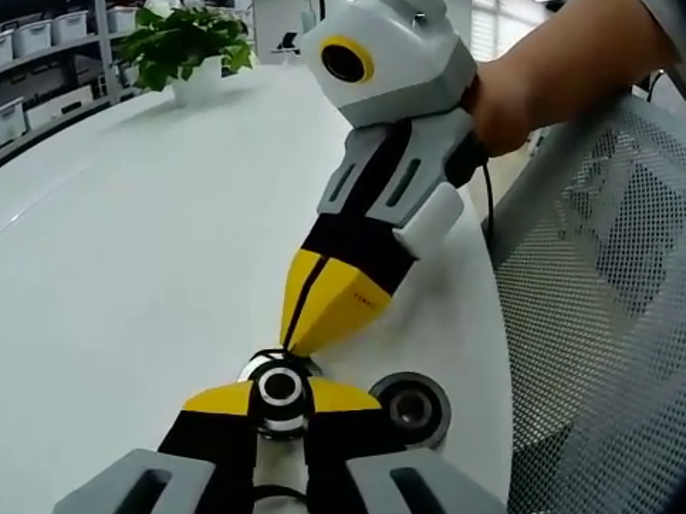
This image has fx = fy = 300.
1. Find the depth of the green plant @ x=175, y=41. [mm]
Approximately 497mm.
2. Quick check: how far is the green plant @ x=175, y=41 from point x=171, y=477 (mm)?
Approximately 798mm.
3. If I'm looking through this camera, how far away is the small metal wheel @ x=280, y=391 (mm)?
Approximately 122mm.
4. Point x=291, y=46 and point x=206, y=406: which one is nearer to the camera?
Point x=206, y=406.
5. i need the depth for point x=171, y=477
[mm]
Approximately 46mm.
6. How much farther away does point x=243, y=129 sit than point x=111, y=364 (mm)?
Approximately 326mm.
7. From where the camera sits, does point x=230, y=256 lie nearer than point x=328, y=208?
Nope.
